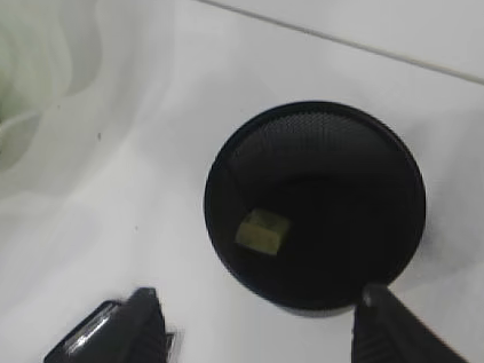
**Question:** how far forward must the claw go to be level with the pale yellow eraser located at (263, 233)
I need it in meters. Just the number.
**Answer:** 0.144

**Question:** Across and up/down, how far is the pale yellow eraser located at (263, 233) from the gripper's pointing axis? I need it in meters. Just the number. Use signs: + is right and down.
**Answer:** 0.007, 0.064

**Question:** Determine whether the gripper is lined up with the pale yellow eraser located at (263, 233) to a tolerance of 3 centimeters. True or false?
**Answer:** false

